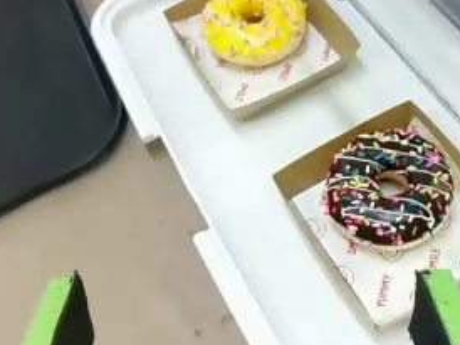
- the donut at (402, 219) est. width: 9.3 centimetres.
